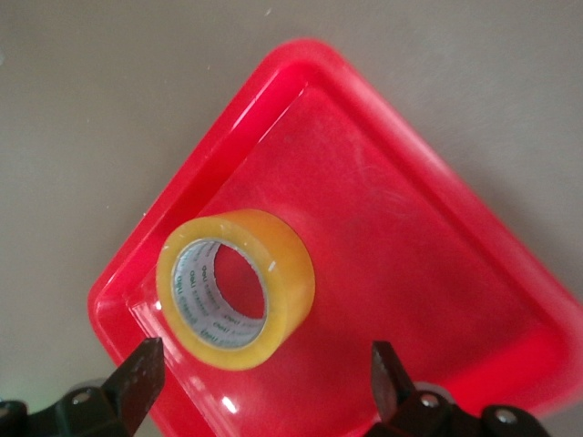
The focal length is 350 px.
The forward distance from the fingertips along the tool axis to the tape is 13.7 cm.
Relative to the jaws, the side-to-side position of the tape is 3.6 cm to the left.
